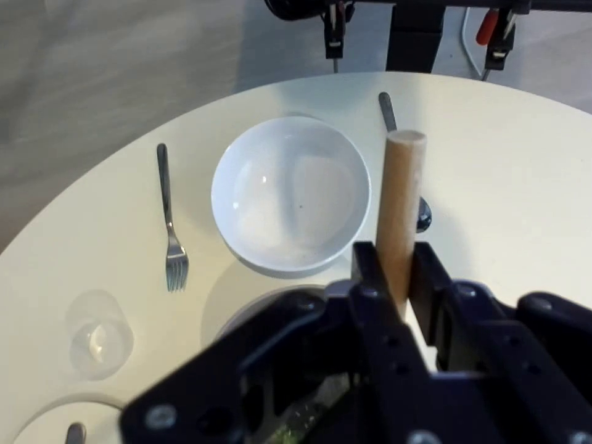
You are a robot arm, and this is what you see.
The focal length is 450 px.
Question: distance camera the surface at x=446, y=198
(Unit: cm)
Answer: About 52.8cm.

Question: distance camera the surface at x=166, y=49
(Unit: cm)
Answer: About 148.8cm.

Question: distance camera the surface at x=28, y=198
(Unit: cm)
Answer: About 143.0cm.

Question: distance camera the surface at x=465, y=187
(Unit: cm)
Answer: About 52.8cm.

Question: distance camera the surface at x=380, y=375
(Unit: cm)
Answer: About 8.6cm.

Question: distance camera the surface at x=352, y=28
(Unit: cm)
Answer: About 141.0cm.

